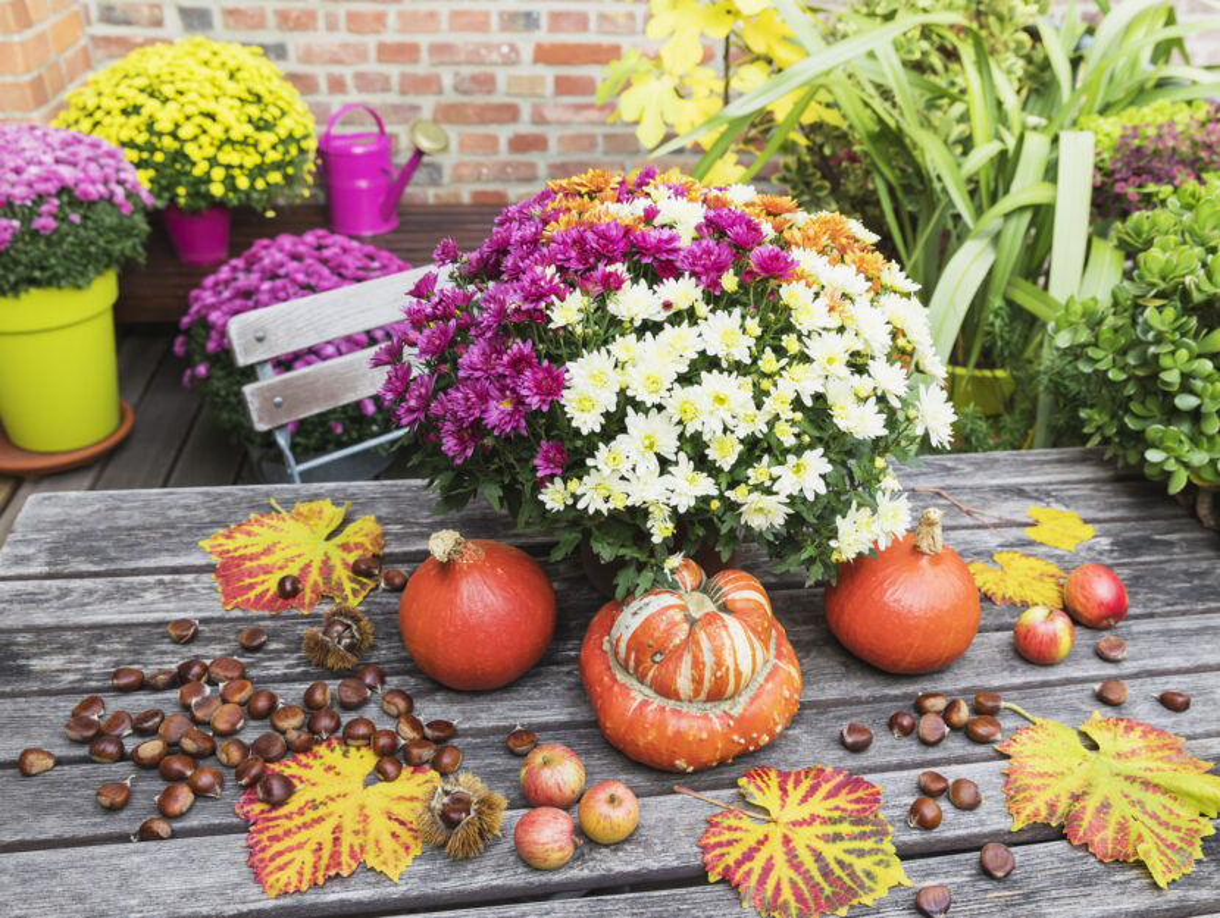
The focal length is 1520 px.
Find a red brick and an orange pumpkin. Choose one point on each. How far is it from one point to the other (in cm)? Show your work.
Red brick: pixel (472, 52), depth ≈ 318.9 cm
Orange pumpkin: pixel (690, 670), depth ≈ 146.4 cm
Offset in the image plane ≈ 112.0 cm
Depth offset = 318.9 - 146.4 = 172.5 cm
Total distance = sqrt(offset in the image plane^2 + depth offset^2) = sqrt(112.0^2 + 172.5^2) = 205.7 cm
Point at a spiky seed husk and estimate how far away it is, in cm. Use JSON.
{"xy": [469, 826], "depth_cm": 139.7}
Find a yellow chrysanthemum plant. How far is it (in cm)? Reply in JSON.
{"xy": [202, 124], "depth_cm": 278.2}
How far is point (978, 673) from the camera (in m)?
1.602
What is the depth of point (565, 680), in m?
1.575
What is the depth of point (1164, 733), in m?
1.524
